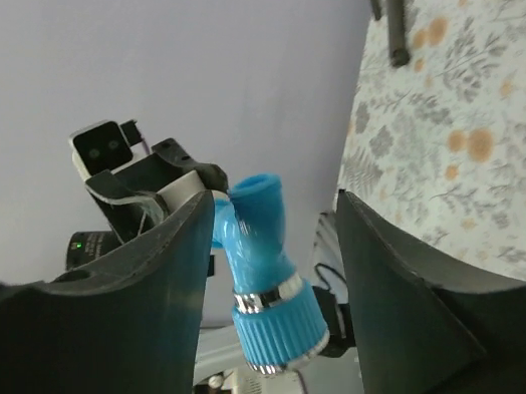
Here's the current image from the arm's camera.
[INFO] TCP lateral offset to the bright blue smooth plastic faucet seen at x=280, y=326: Right: 0.2 cm
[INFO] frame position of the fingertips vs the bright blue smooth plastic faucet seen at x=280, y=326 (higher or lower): Higher
